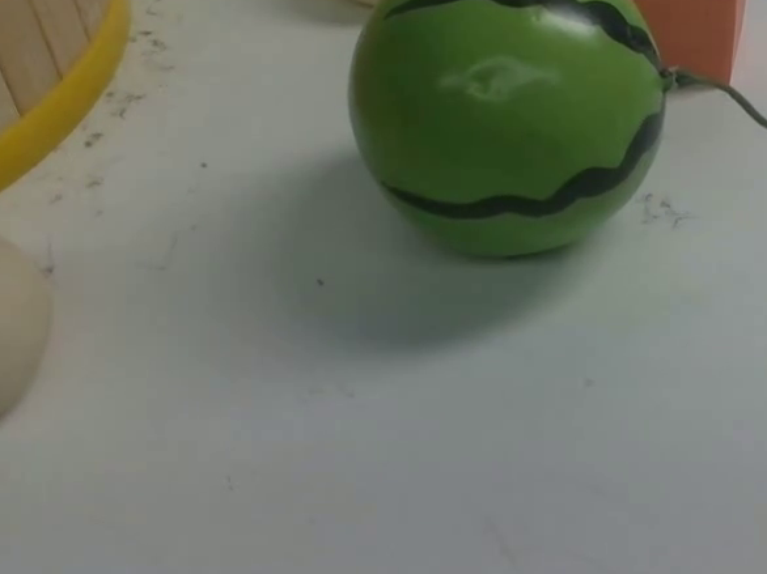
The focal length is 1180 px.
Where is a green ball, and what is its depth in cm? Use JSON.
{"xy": [508, 79], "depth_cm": 24.7}
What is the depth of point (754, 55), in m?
0.348
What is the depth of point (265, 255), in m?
0.304
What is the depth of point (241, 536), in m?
0.246
